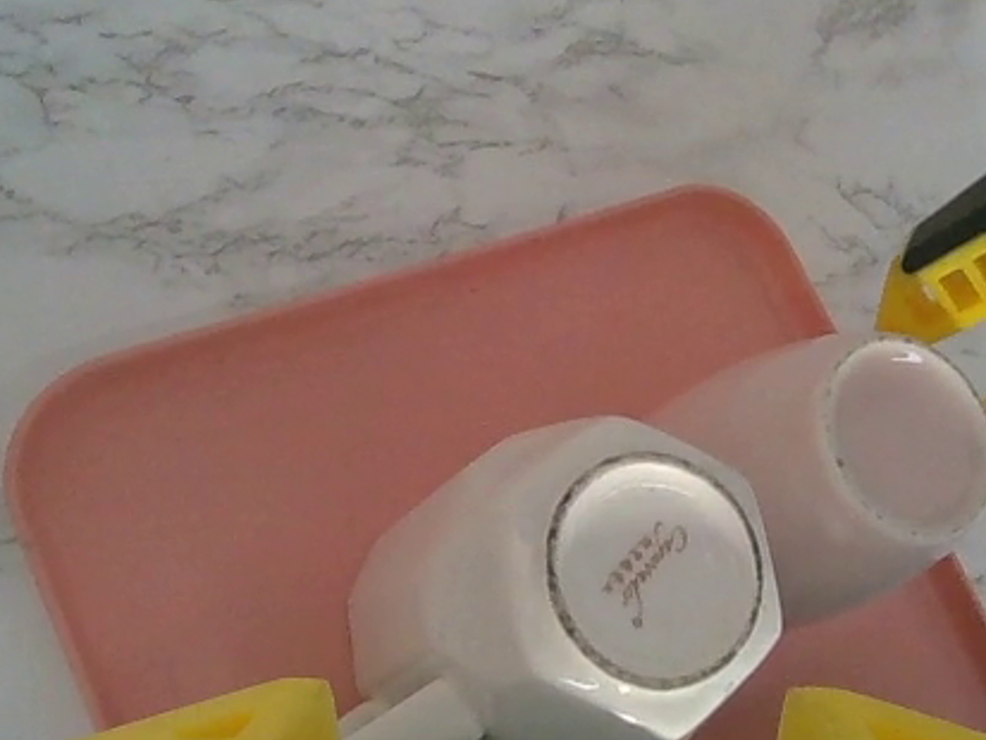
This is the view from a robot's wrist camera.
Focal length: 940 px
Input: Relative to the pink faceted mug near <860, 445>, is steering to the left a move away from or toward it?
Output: away from
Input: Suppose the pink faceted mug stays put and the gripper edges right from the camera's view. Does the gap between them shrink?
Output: yes
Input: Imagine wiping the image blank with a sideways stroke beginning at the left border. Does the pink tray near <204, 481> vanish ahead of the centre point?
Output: yes
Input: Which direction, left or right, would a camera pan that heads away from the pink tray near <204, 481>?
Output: right
